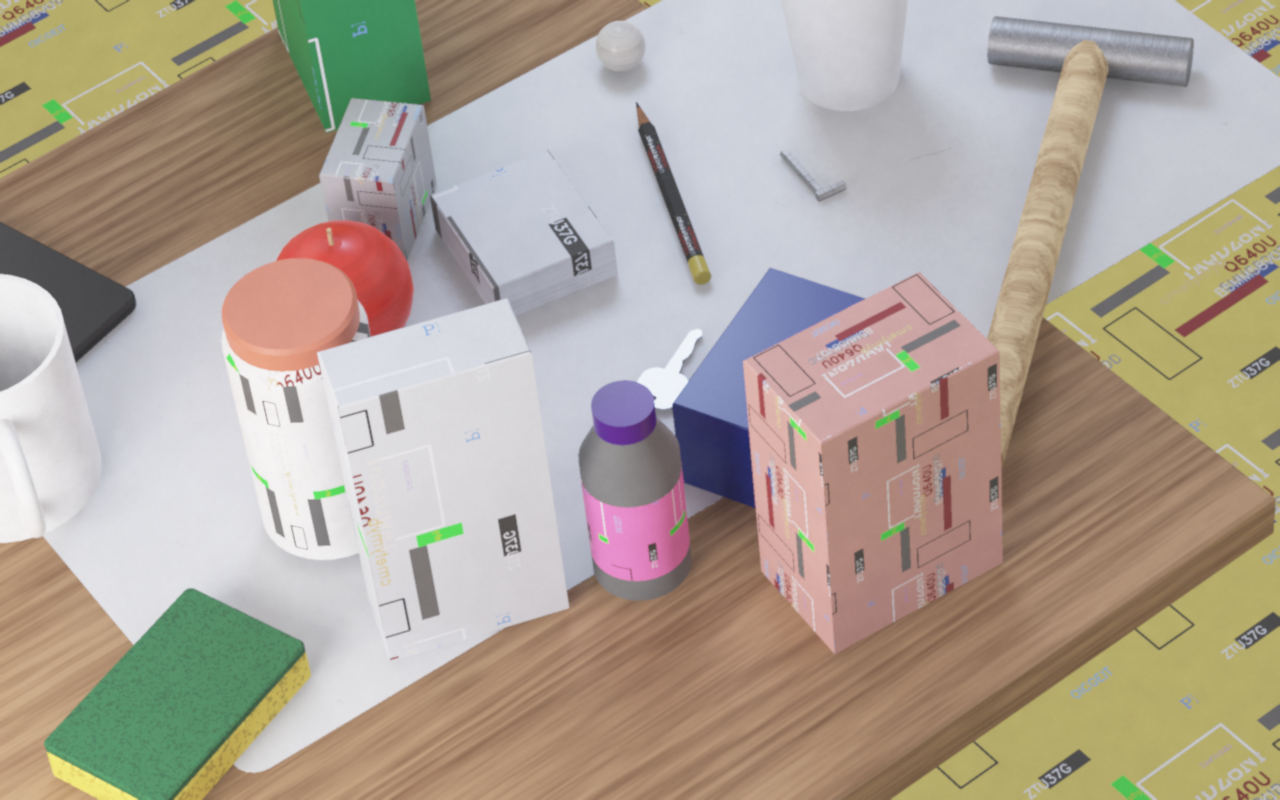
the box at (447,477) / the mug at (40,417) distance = 0.23 metres.
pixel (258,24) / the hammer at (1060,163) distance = 1.72 metres.
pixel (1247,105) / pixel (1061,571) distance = 0.35 metres.
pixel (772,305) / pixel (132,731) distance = 0.38 metres.
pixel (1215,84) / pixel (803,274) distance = 0.26 metres.
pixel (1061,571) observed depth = 1.77 metres.
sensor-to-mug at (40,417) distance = 1.79 metres.
